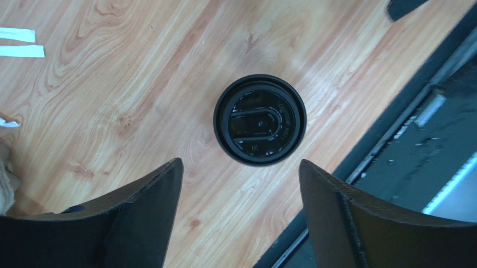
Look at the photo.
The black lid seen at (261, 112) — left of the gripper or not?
Nope.
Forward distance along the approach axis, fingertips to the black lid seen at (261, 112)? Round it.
Approx. 3 inches.
